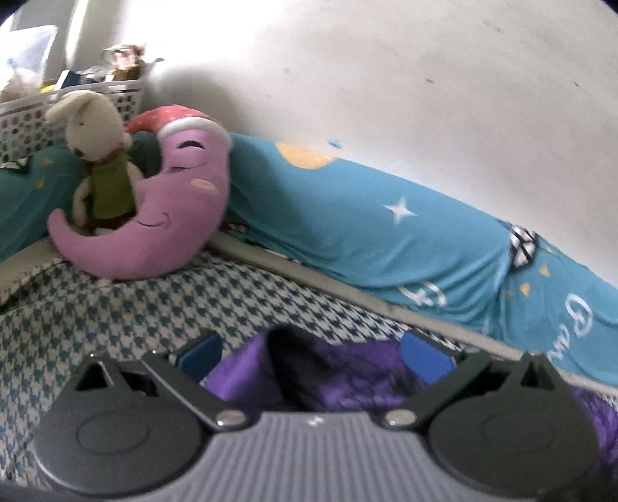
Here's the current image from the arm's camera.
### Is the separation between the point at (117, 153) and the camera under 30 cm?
no

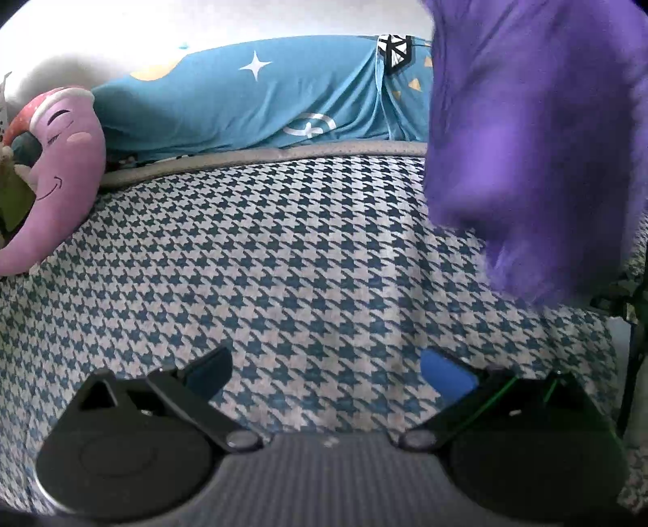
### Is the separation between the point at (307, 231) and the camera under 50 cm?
yes

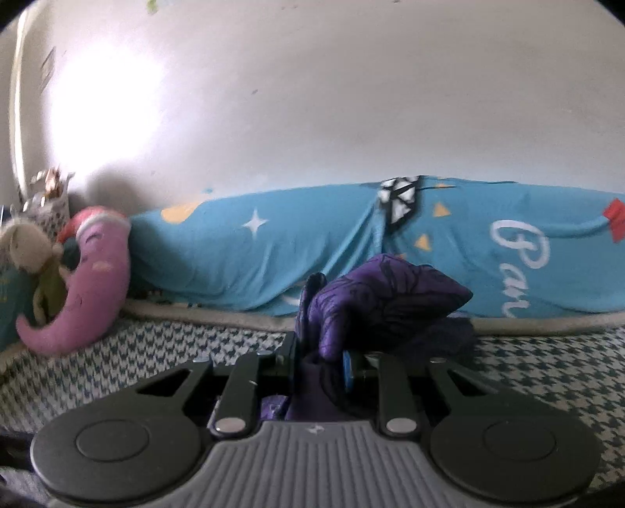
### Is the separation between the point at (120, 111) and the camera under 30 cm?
no

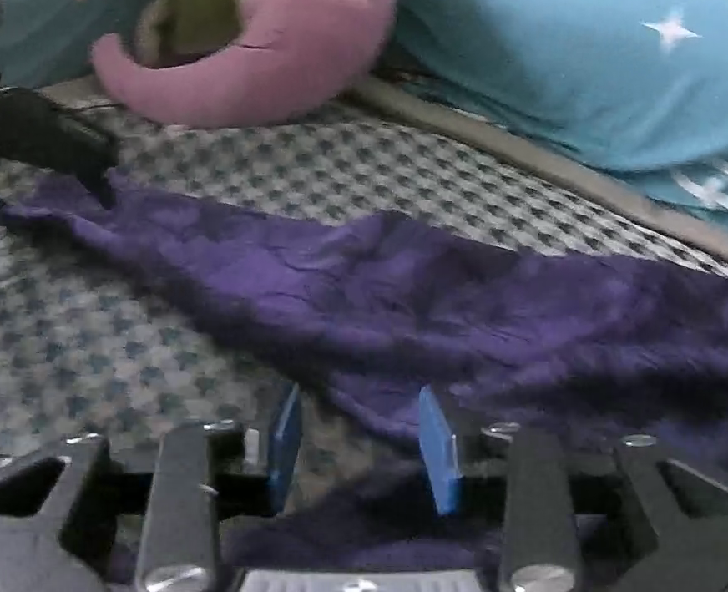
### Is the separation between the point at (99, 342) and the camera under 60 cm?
yes

